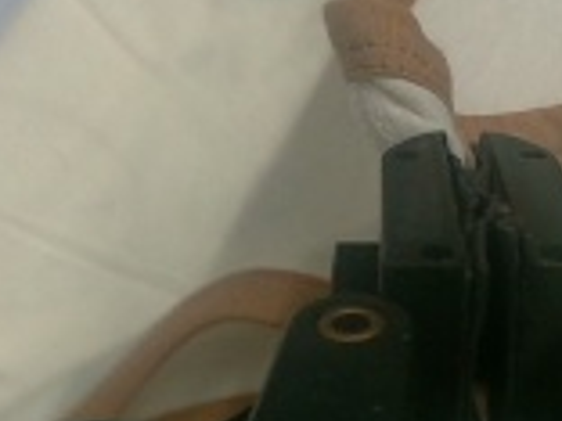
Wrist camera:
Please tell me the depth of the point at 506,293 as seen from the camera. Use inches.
3.2 in
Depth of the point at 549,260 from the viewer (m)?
0.081 m
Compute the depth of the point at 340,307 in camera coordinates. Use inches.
3.1 in
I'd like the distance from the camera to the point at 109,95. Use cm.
21.0 cm
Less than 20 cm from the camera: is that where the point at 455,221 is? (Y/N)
Y
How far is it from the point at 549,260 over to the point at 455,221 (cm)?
1.2 cm
